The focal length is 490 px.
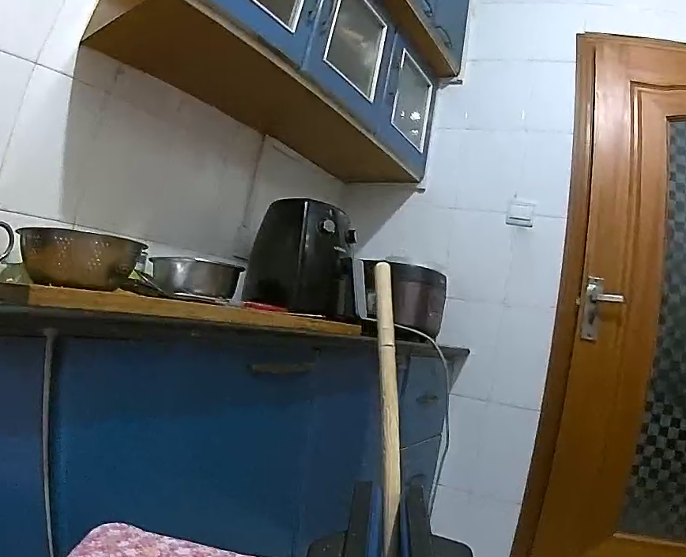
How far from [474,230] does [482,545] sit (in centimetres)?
101.2

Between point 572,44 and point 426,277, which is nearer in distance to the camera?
point 426,277

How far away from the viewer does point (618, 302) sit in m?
1.213

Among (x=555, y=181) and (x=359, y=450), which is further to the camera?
(x=555, y=181)

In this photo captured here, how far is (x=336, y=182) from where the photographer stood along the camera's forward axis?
172.1 centimetres

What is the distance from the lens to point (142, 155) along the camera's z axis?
1.033m

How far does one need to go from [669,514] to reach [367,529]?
146.1cm

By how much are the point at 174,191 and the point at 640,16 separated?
163.8cm

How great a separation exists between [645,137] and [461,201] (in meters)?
0.641

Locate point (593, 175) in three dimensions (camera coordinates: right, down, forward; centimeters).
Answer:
(73.4, -34.1, 131.3)

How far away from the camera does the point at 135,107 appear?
995mm

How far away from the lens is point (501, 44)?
1574 mm

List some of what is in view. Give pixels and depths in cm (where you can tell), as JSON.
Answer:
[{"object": "wooden door", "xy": [682, 291], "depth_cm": 114.4}, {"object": "air fryer", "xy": [303, 259], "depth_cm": 109.0}, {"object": "blue kitchen counter", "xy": [82, 323], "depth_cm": 42.3}, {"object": "wooden chopstick", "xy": [387, 419]}]

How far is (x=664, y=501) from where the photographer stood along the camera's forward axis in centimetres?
106.0

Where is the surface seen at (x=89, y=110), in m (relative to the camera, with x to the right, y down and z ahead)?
(-0.536, -0.379, 0.893)

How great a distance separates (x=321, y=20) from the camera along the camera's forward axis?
102.6 centimetres

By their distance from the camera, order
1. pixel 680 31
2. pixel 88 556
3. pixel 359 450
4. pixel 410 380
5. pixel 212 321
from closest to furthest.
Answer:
1. pixel 88 556
2. pixel 212 321
3. pixel 359 450
4. pixel 410 380
5. pixel 680 31

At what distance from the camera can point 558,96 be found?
144.7 cm
